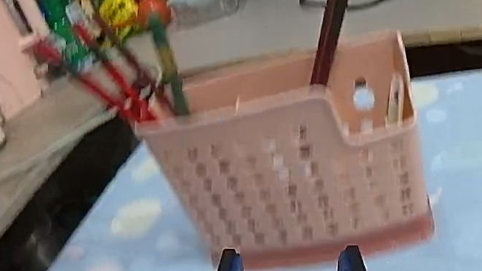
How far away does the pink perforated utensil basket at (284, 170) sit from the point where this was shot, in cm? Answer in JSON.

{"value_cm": 30}

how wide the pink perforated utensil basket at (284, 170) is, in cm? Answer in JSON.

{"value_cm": 18}

